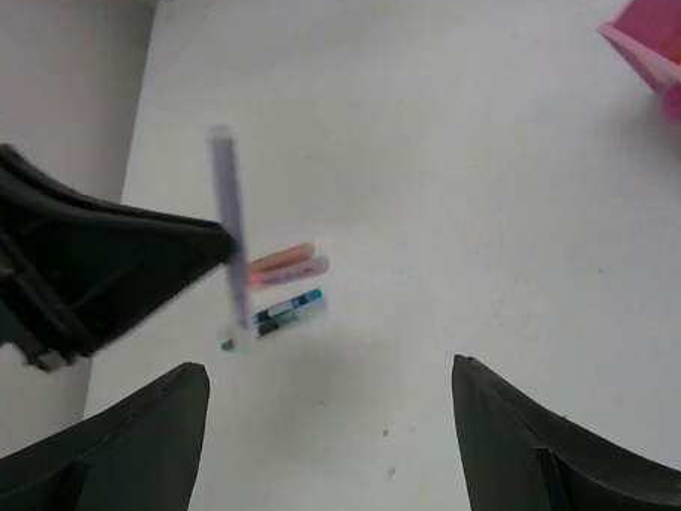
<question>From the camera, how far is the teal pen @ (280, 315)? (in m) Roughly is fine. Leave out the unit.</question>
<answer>0.51</answer>
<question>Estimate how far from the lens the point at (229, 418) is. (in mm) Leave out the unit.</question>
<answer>545</answer>
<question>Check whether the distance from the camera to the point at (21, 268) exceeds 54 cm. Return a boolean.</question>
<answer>false</answer>
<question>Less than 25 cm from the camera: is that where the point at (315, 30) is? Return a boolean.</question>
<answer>false</answer>
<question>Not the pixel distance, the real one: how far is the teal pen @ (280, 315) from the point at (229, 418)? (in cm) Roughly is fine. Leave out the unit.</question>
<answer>12</answer>
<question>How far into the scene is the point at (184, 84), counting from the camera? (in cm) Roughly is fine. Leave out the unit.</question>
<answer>75</answer>
